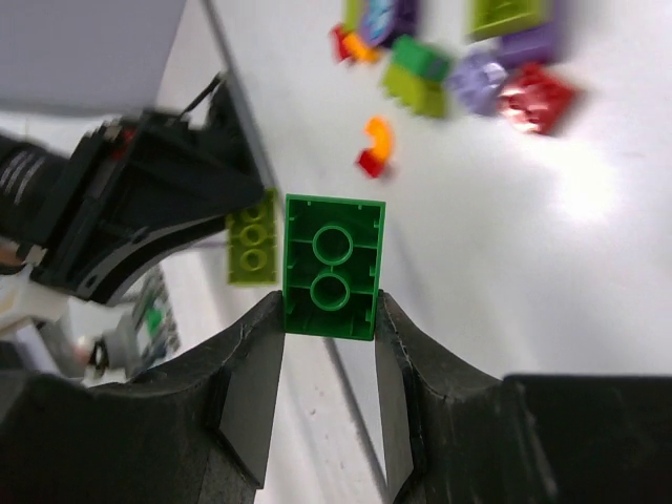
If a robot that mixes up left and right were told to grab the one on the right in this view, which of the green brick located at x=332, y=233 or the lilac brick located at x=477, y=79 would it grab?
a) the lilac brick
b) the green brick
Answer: b
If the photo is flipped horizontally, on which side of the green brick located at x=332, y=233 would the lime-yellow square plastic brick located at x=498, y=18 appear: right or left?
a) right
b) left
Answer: b
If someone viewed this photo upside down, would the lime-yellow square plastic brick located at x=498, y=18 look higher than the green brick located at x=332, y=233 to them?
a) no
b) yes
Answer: a
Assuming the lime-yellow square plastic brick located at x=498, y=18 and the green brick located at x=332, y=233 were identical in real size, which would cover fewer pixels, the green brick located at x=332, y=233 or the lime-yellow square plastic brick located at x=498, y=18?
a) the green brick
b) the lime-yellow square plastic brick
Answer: b
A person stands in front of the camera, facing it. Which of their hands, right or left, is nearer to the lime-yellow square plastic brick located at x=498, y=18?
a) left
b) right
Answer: a
